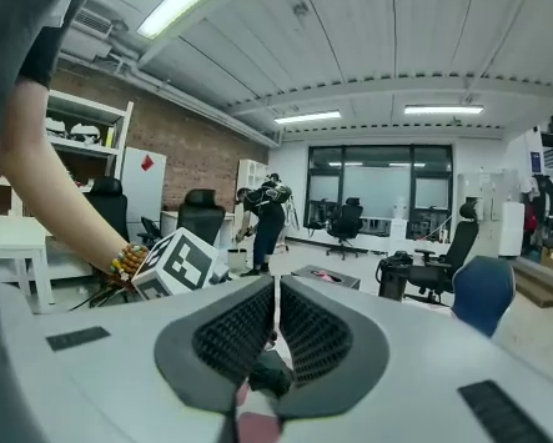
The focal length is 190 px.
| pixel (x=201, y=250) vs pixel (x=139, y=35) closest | Pixel (x=201, y=250) |
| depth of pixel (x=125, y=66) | 1.55 meters |
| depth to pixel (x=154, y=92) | 2.07 meters |
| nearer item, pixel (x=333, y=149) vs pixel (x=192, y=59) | Pixel (x=192, y=59) |
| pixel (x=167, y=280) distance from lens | 0.18 meters |
